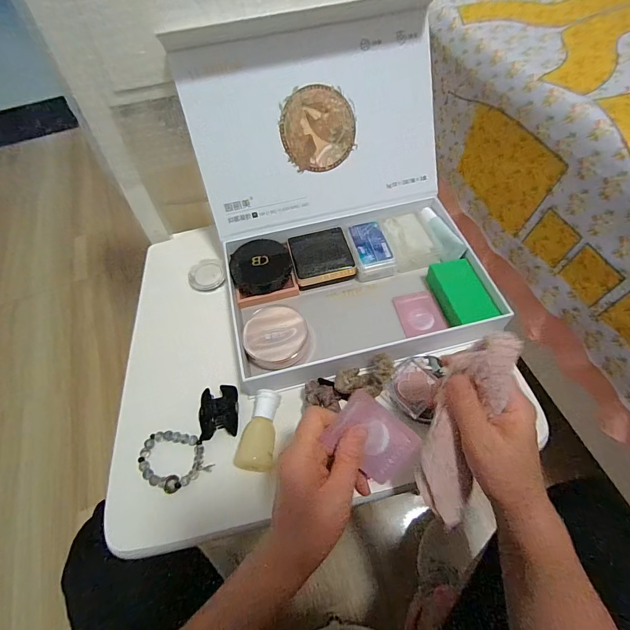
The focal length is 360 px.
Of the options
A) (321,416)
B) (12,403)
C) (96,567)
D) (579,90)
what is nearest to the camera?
(321,416)

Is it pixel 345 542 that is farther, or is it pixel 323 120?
pixel 345 542

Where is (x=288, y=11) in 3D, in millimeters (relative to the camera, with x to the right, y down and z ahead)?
(-28, -314, 375)

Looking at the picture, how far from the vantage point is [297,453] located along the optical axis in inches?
10.02

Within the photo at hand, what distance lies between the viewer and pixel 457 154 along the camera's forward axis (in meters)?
0.68

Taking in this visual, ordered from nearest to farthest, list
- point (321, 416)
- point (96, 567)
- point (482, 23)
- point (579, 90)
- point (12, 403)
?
1. point (321, 416)
2. point (96, 567)
3. point (579, 90)
4. point (482, 23)
5. point (12, 403)

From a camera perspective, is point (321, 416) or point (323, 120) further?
point (323, 120)

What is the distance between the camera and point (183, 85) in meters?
0.39

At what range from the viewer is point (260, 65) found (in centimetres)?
39.2

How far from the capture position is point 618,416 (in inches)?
20.39

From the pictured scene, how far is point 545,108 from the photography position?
51.2cm

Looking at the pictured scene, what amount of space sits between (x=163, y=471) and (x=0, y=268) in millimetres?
1012

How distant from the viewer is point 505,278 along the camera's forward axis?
63.9 centimetres

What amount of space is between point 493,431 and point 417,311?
18.8 cm

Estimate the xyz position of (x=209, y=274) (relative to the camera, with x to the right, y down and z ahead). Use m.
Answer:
(-0.139, -0.053, 0.476)

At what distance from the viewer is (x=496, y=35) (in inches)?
23.23

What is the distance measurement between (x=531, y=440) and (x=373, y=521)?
0.52 meters

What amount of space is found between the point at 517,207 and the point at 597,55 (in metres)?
0.23

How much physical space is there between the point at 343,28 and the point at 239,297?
1.039 ft

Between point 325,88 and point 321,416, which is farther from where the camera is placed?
point 325,88

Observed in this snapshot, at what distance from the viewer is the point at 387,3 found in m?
0.38

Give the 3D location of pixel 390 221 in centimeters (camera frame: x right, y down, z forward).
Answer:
(9.8, -12.1, 47.0)

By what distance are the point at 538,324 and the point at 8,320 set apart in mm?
1200
